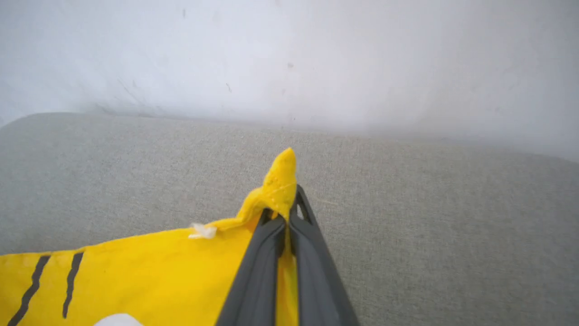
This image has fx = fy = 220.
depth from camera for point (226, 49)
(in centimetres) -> 35.9
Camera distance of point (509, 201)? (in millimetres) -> 234
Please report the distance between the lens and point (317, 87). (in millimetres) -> 376
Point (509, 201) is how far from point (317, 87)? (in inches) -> 11.5
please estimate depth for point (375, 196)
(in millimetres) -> 247
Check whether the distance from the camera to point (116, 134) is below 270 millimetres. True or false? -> False
